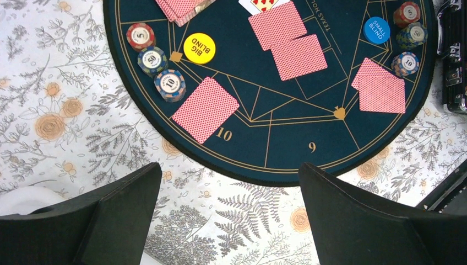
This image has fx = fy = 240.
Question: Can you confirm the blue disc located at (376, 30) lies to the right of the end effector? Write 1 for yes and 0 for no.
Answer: 1

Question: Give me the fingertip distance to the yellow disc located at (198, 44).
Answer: roughly 11.2in

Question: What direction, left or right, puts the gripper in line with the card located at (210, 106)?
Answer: left

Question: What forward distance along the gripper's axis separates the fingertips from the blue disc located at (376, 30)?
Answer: roughly 13.1in

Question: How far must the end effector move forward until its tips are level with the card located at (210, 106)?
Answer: roughly 7.6in

